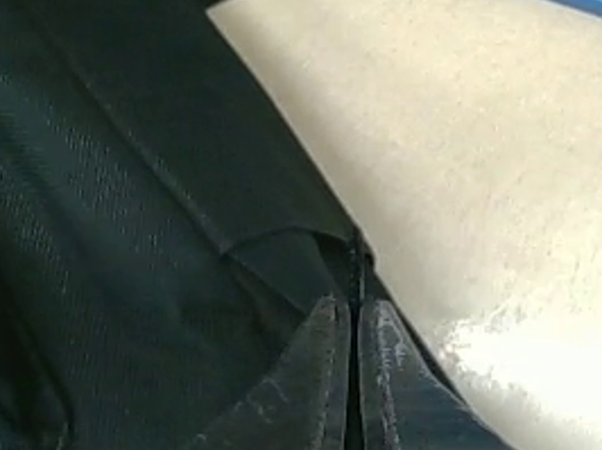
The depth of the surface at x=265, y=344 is 17cm.
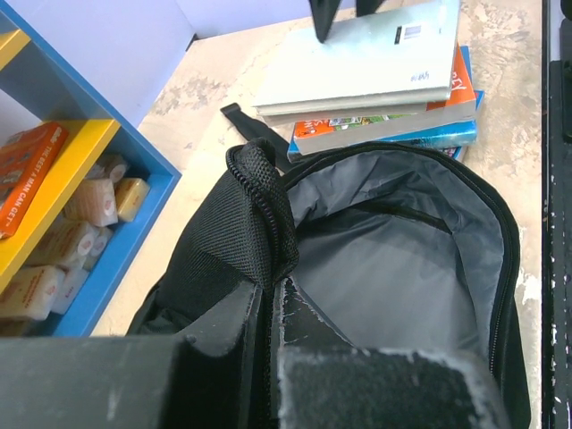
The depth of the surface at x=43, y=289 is 47cm.
